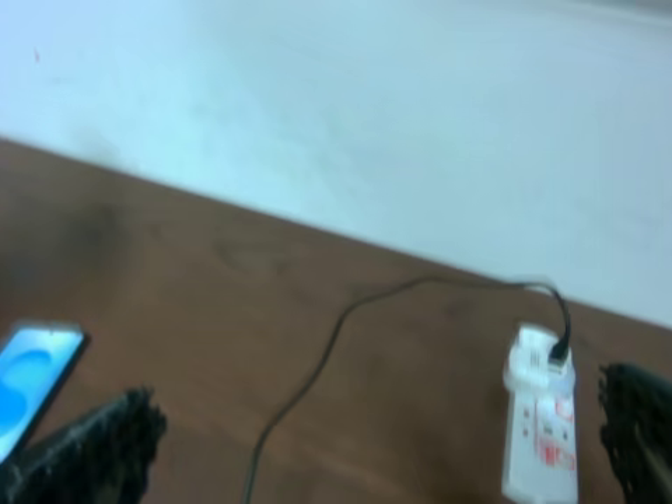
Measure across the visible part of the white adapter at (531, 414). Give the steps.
True size ≈ 6.8 cm
Opposite edges: (508, 414), (573, 414)
Apparent size = 573 - 508 = 65 px
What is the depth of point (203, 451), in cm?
42.2
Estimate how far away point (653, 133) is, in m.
0.498
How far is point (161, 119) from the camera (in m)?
0.680
